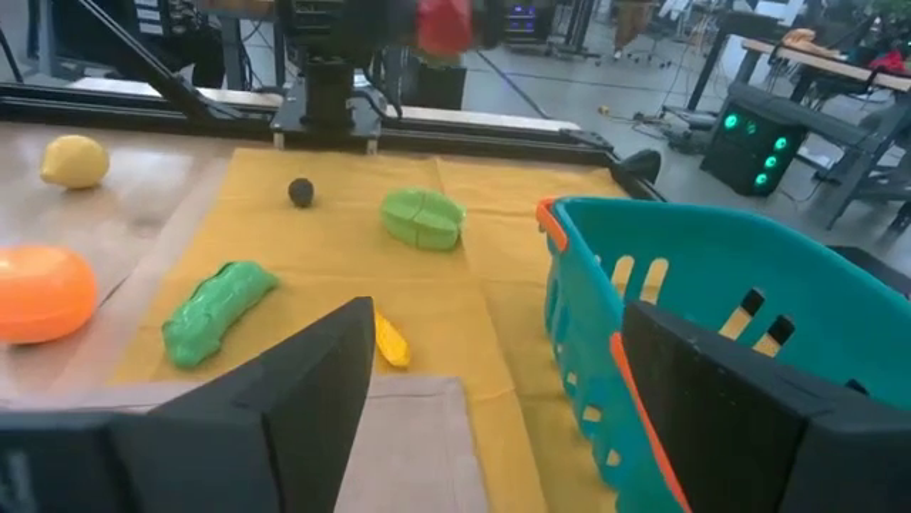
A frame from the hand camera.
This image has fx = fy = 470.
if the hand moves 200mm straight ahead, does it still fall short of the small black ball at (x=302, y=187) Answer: yes
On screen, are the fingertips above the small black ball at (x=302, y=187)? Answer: No.
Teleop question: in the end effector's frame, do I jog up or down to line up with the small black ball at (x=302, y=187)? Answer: Shift down.
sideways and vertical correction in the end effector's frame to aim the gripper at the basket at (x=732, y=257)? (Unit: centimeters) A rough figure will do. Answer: You'd move 18cm to the right and 6cm down.
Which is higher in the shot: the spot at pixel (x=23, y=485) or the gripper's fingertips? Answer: The gripper's fingertips are higher in the shot.
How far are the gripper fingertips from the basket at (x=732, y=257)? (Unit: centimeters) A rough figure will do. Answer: 27cm in a straight line.
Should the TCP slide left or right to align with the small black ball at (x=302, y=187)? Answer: Looks like left.
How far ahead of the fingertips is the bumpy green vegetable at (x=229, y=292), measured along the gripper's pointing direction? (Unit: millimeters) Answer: 161mm more.
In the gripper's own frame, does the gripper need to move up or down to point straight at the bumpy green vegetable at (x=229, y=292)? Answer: You'd move down.
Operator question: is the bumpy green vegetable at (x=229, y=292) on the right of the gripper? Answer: no
